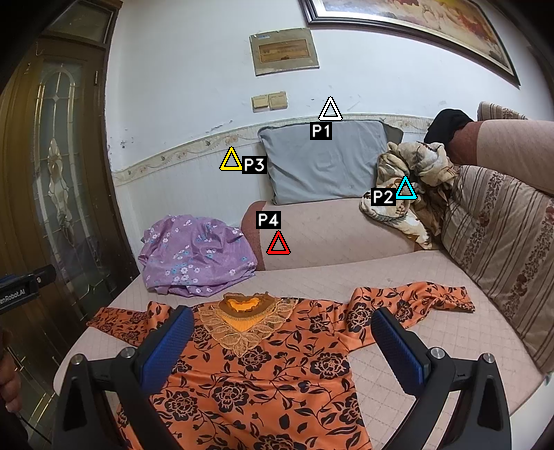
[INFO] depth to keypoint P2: 72.3 centimetres
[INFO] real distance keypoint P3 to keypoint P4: 51.5 centimetres
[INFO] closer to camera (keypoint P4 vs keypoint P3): keypoint P4
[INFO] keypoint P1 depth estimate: 85.3 centimetres
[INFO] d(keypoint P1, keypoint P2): 51.4 centimetres
